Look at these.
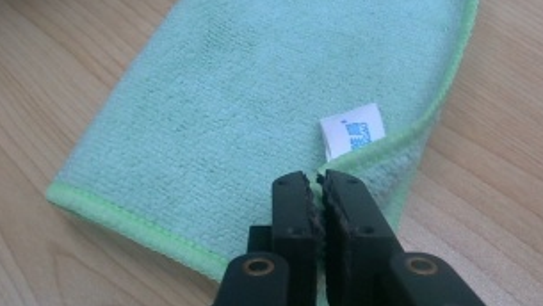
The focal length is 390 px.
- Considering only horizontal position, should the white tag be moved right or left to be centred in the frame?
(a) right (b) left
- b
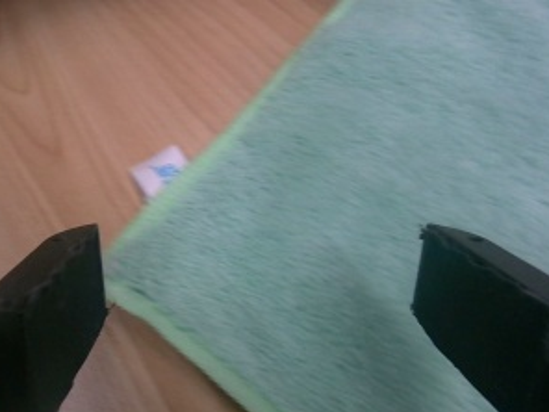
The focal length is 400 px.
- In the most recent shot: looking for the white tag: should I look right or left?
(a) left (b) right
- a
